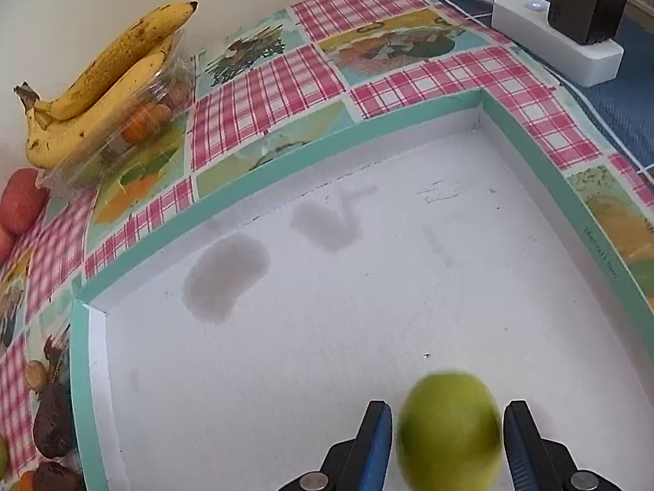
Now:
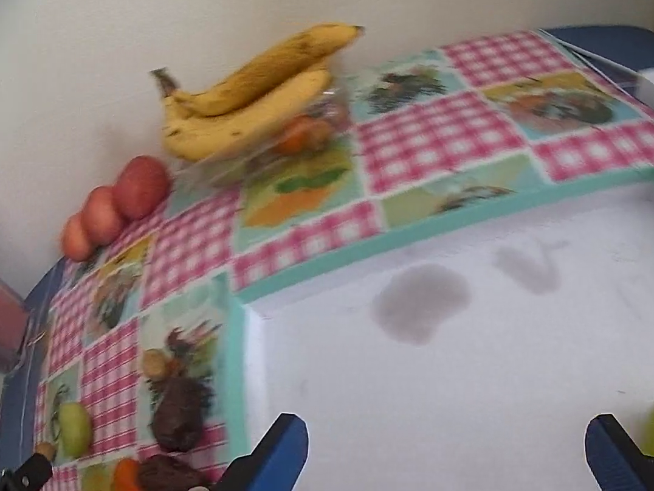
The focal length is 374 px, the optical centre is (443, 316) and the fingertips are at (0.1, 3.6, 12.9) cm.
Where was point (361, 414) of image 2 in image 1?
[177, 401]
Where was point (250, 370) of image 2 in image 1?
[95, 368]
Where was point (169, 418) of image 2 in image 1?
[43, 426]
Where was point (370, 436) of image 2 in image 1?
[185, 423]
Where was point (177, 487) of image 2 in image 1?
[60, 490]
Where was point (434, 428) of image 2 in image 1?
[235, 410]
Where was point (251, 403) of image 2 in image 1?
[98, 400]
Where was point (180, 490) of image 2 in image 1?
out of view
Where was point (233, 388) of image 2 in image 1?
[78, 389]
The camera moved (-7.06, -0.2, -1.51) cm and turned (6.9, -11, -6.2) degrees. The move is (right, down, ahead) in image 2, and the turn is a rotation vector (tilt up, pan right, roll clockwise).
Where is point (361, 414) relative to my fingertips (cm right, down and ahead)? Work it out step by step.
Match in image 1: (177, 401)
Lens distortion: too large to triangulate
Depth by eye ≈ 19.4 cm
Right of the camera ≈ -4.5 cm
Down from the camera ≈ 5.3 cm
Offset = (right, down, depth) − fingertips = (-4.5, 5.3, 19.4) − (0.1, 3.6, 12.9) = (-4.6, 1.7, 6.5) cm
Would closing now pinch that exact spot? no
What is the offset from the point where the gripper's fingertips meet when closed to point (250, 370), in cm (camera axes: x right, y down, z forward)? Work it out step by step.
Match in image 1: (95, 368)
Lens distortion: too large to triangulate
Depth by eye ≈ 20.6 cm
Right of the camera ≈ -11.9 cm
Down from the camera ≈ 3.3 cm
Offset = (right, down, depth) − fingertips = (-11.9, 3.3, 20.6) − (0.1, 3.6, 12.9) = (-12.0, -0.3, 7.7) cm
Would closing now pinch that exact spot? no
